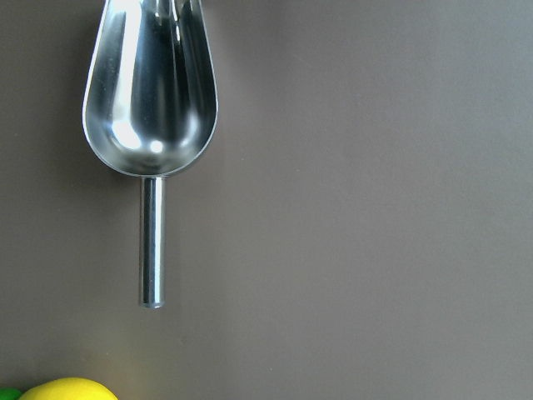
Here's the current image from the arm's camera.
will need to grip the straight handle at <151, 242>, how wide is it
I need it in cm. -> Maybe 1.7 centimetres.
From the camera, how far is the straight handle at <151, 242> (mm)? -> The camera is 283 millimetres from the straight handle at <151, 242>.
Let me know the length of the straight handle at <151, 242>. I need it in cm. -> Looks like 9.6 centimetres.
